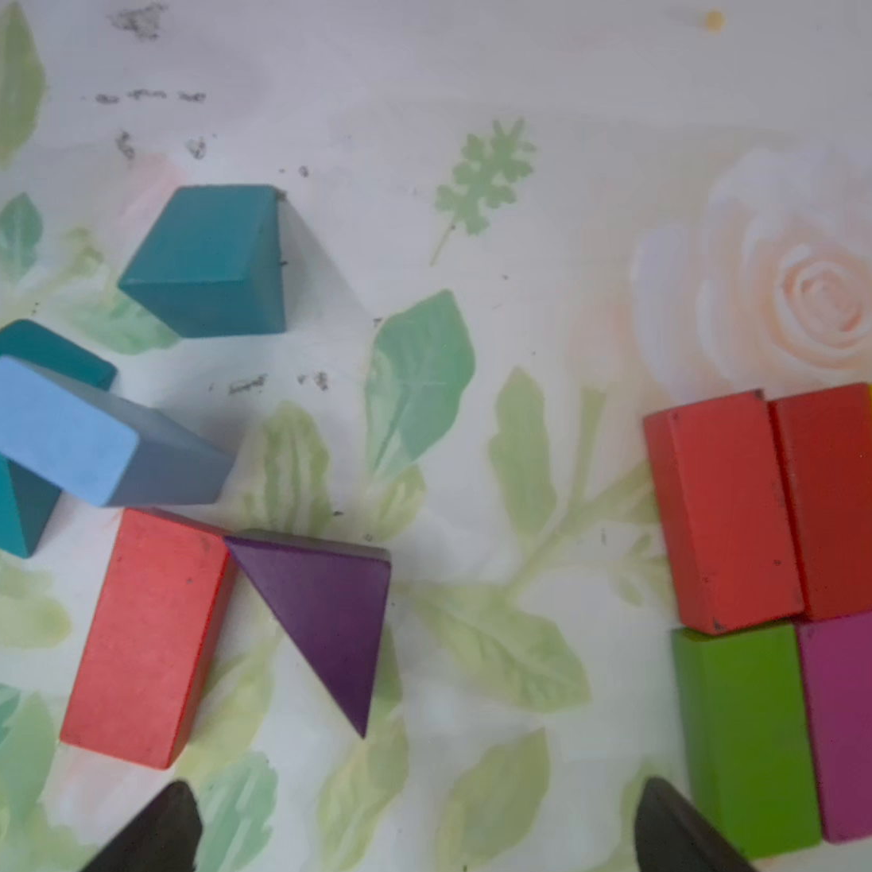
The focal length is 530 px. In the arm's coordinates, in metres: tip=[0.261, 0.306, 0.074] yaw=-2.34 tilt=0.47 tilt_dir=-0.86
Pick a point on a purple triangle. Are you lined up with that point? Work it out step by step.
Purple triangle: pixel (327, 610)
Spot straight below the gripper: (407, 682)
Gap right in the picture ≈ -0.020 m
Gap up in the picture ≈ 0.025 m
Picture right, in the arm's axes = (cos(yaw), sin(yaw)) = (cos(-2.34), sin(-2.34)) = (-0.696, -0.718)
Picture up, in the arm's axes = (-sin(yaw), cos(yaw)) = (0.718, -0.696)
Move = gap right * picture right + gap up * picture up = -0.020 * (-0.696, -0.718) + 0.025 * (0.718, -0.696) = (0.032, -0.003) m
Goal = tip + move = (0.261, 0.306) + (0.032, -0.003) = (0.293, 0.303) m
Distance to move = sqrt(0.032^2 + (-0.003)^2) = 0.032 m
Lined up (within 0.02 m)? 0.032 >= 0.02, so no
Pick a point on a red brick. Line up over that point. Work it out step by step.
Red brick: pixel (148, 637)
Spot straight below the gripper: (407, 682)
Gap right in the picture ≈ -0.069 m
Gap up in the picture ≈ 0.015 m
Picture right, in the arm's axes = (cos(yaw), sin(yaw)) = (cos(-2.34), sin(-2.34)) = (-0.696, -0.718)
Picture up, in the arm's axes = (-sin(yaw), cos(yaw)) = (0.718, -0.696)
Move = gap right * picture right + gap up * picture up = -0.069 * (-0.696, -0.718) + 0.015 * (0.718, -0.696) = (0.059, 0.039) m
Goal = tip + move = (0.261, 0.306) + (0.059, 0.039) = (0.320, 0.345) m
Distance to move = sqrt(0.059^2 + 0.039^2) = 0.071 m
Lined up to begin with (within 0.02 m)? 0.071 >= 0.02, so no
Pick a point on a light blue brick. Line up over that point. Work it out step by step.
Light blue brick: pixel (52, 431)
Spot straight below the gripper: (407, 682)
Gap right in the picture ≈ -0.066 m
Gap up in the picture ≈ 0.061 m
Picture right, in the arm's axes = (cos(yaw), sin(yaw)) = (cos(-2.34), sin(-2.34)) = (-0.696, -0.718)
Picture up, in the arm's axes = (-sin(yaw), cos(yaw)) = (0.718, -0.696)
Move = gap right * picture right + gap up * picture up = -0.066 * (-0.696, -0.718) + 0.061 * (0.718, -0.696) = (0.090, 0.005) m
Goal = tip + move = (0.261, 0.306) + (0.090, 0.005) = (0.351, 0.311) m
Distance to move = sqrt(0.090^2 + 0.005^2) = 0.090 m
Lined up to begin with (within 0.02 m)? 0.090 >= 0.02, so no
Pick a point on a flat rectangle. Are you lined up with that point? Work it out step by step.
Flat rectangle: pixel (831, 594)
Spot straight below the gripper: (407, 682)
Gap right in the picture ≈ 0.120 m
Gap up in the picture ≈ 0.027 m
Picture right, in the arm's axes = (cos(yaw), sin(yaw)) = (cos(-2.34), sin(-2.34)) = (-0.696, -0.718)
Picture up, in the arm's axes = (-sin(yaw), cos(yaw)) = (0.718, -0.696)
Move = gap right * picture right + gap up * picture up = 0.120 * (-0.696, -0.718) + 0.027 * (0.718, -0.696) = (-0.064, -0.105) m
Goal = tip + move = (0.261, 0.306) + (-0.064, -0.105) = (0.197, 0.201) m
Distance to move = sqrt((-0.064)^2 + (-0.105)^2) = 0.123 m
Lined up (within 0.02 m)? 0.123 >= 0.02, so no
